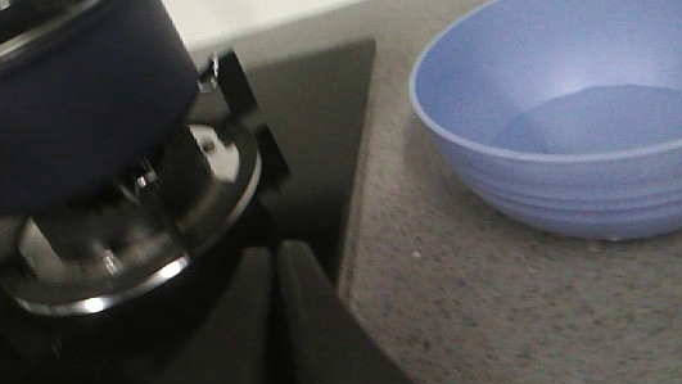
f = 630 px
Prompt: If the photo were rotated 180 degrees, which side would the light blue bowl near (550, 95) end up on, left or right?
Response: left

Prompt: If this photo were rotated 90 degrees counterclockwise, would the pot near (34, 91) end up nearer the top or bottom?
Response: bottom

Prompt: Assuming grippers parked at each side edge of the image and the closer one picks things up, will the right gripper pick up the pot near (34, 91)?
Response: no

